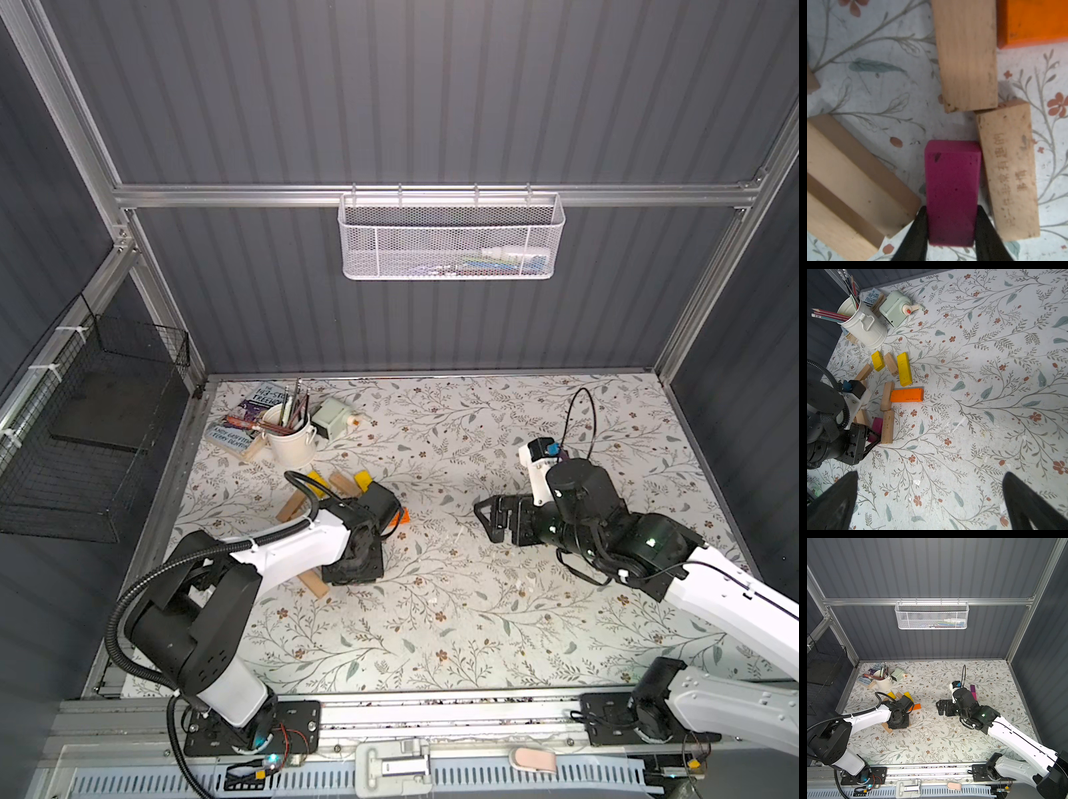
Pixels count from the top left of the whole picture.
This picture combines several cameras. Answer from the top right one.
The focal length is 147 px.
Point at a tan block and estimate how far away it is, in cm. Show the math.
Pixel: (1008, 169)
Endpoints: (986, 173), (1035, 168)
Size in the image = √((1035 − 986)² + (173 − 168)²) = 49 px
True size ≈ 2.5 cm
Distance from the camera = focal length × true size / size in the image = 147 × 2.5 / 49 = 7.5 cm
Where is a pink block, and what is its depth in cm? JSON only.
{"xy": [953, 180], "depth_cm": 7.4}
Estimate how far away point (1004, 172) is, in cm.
7.4
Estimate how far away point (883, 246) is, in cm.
11.2
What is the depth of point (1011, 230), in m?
0.085
